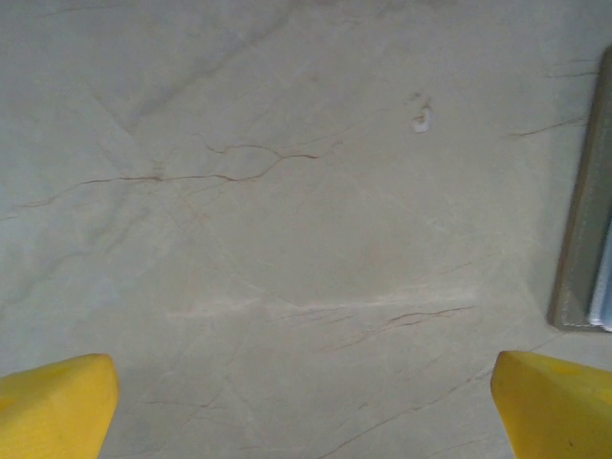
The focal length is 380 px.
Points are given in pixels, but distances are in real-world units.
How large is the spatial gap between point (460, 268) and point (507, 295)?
23 millimetres

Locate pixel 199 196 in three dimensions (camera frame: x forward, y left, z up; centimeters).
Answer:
(12.3, 3.3, 1.1)

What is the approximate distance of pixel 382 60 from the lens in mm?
119

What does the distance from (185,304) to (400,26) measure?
0.381 ft

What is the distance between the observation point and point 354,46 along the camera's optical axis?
4.63 inches

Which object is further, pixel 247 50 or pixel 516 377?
pixel 247 50

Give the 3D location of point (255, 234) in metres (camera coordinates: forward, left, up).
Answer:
(0.128, 0.015, -0.001)

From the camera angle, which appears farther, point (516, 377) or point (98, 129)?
point (98, 129)

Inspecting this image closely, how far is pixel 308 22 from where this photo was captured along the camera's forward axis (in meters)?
0.12

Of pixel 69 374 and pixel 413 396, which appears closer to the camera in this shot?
pixel 69 374

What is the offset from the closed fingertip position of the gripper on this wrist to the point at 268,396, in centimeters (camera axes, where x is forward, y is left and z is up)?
(4.9, 1.3, -2.8)

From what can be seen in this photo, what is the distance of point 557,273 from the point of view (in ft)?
0.46

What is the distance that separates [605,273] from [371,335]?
94 millimetres

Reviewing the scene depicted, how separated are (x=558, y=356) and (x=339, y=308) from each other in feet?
0.31

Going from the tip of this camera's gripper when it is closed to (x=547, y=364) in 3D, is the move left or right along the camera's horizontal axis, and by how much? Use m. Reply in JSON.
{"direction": "right", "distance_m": 0.052}

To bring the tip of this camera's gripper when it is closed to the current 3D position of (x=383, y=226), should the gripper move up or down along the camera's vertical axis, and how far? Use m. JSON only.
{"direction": "up", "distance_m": 0.037}

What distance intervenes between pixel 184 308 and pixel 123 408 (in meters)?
0.05

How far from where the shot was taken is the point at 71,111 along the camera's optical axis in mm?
114

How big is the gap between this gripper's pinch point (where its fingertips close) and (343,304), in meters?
0.05

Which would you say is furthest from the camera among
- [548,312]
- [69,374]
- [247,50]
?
[548,312]

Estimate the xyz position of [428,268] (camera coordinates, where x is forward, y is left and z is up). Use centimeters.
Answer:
(13.6, -4.7, -1.4)

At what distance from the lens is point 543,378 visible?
0.07 m

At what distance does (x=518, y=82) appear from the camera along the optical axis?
12.4cm

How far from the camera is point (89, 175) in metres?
0.12

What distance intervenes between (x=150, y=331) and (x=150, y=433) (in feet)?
0.14

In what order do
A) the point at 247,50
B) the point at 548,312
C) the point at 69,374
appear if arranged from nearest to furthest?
the point at 69,374
the point at 247,50
the point at 548,312

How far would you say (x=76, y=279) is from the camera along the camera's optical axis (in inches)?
4.95
